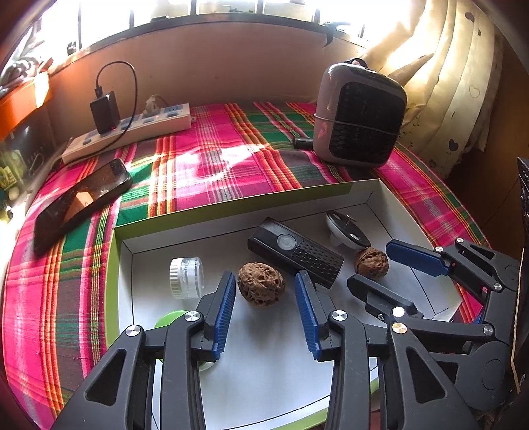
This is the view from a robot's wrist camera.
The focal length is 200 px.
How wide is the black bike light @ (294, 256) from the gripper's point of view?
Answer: 1.0 in.
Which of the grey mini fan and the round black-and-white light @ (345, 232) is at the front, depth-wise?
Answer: The round black-and-white light.
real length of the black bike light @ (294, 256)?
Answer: 2.5 in.
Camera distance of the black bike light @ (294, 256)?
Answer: 5.2 in.
